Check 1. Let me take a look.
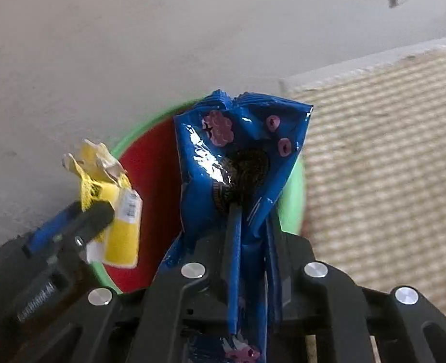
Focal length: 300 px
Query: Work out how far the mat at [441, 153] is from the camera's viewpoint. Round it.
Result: 8 in
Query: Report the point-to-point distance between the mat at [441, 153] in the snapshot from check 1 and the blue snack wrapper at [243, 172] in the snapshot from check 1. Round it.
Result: 8 in
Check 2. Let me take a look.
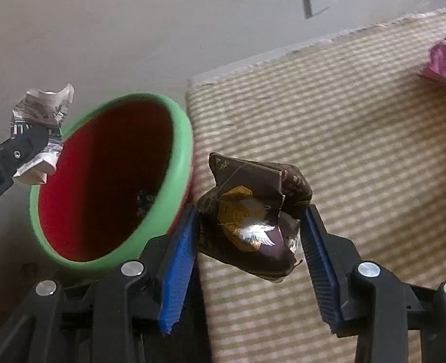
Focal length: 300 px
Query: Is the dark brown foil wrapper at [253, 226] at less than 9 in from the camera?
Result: yes
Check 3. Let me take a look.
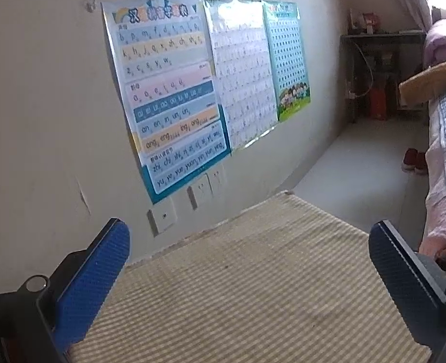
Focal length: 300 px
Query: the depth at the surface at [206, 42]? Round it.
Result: 36 in
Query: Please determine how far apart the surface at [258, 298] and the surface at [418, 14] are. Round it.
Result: 100 in
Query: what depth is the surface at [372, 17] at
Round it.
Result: 81 in
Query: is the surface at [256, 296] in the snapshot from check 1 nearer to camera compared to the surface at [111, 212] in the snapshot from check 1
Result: yes
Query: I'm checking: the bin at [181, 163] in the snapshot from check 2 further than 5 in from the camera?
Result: yes
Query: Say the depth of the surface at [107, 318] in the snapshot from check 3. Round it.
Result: 17 in
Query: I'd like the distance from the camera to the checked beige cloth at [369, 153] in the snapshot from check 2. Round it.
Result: 10 in
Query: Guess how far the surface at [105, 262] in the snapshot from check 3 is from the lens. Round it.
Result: 4 in
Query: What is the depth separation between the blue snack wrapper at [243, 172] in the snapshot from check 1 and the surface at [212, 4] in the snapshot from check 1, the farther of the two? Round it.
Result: 10 in
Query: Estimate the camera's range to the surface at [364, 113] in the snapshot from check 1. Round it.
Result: 10 in
